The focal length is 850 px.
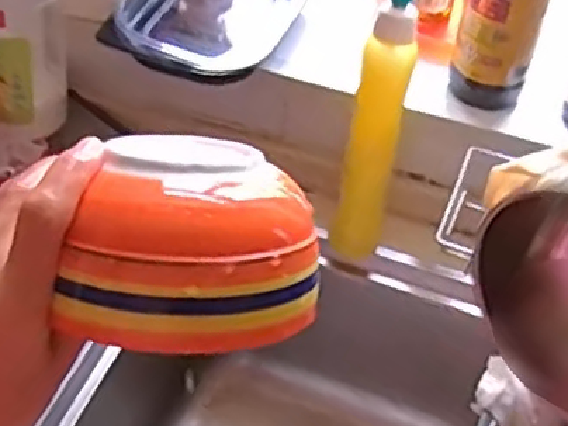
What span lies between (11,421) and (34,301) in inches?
2.33

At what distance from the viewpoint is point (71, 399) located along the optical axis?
713mm

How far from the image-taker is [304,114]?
35.80 inches

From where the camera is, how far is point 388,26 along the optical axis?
0.700 metres

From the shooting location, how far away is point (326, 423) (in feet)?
3.041

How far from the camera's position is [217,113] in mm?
912

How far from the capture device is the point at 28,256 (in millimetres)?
323

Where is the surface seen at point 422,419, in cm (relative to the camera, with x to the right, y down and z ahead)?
(14.9, 22.3, 92.8)

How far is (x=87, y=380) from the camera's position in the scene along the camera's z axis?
728 millimetres

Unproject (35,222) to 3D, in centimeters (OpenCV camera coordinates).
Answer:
(-9.4, 0.4, 31.8)

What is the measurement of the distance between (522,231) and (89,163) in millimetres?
181

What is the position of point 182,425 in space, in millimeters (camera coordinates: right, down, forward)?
(-109, 225, 903)

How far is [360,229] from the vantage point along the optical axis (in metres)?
0.796

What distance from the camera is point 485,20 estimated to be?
2.411ft
